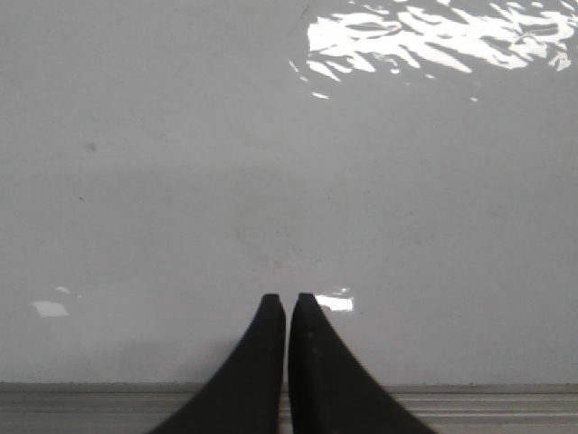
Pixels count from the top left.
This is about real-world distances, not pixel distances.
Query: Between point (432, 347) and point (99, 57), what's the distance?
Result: 0.153 m.
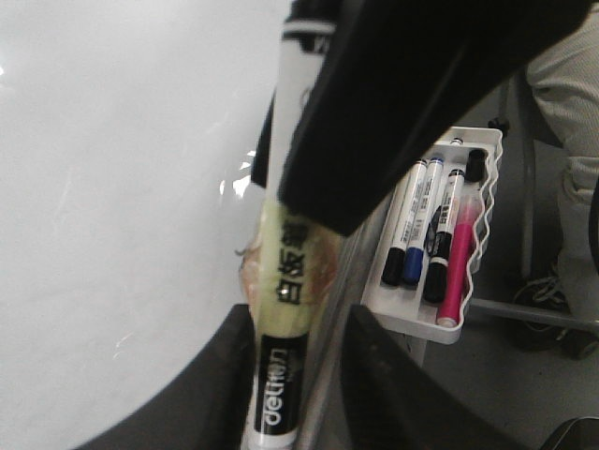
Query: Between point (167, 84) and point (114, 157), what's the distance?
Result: 0.047 m.
